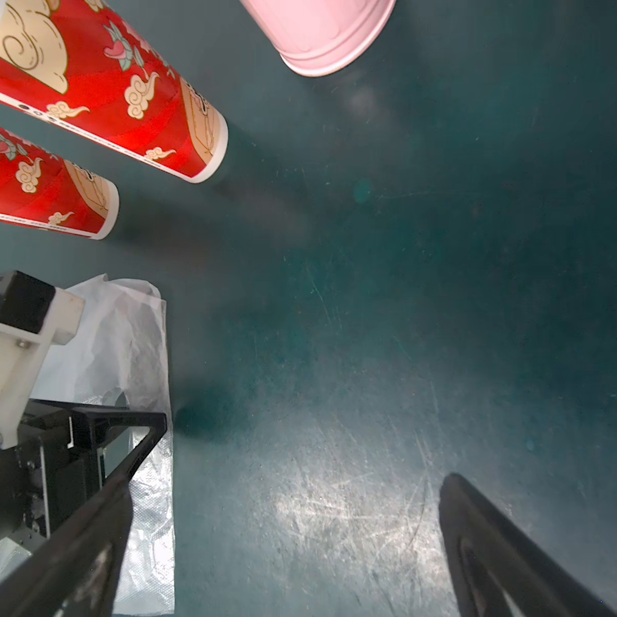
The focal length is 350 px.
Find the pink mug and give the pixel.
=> column 331, row 37
